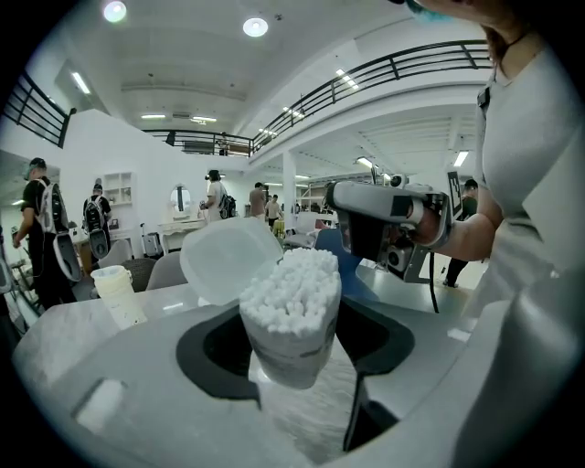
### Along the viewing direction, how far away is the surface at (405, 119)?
4.6ft

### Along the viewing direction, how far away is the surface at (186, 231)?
8.6ft

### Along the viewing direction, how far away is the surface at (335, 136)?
7.9ft

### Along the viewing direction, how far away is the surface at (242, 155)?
16.0ft

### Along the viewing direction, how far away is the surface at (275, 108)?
16.6ft

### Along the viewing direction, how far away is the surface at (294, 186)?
11.2ft

